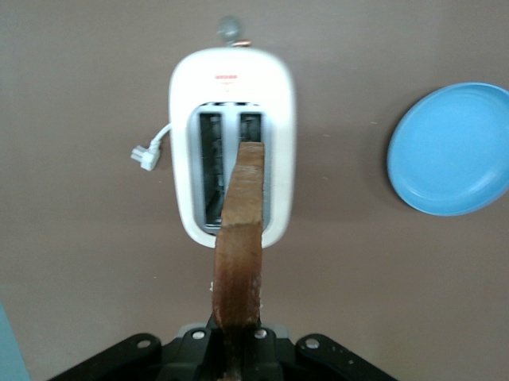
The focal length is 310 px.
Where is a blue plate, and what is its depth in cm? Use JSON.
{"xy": [448, 158], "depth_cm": 46.9}
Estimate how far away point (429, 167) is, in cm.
47.5
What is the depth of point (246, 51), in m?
0.29
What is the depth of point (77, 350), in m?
0.67
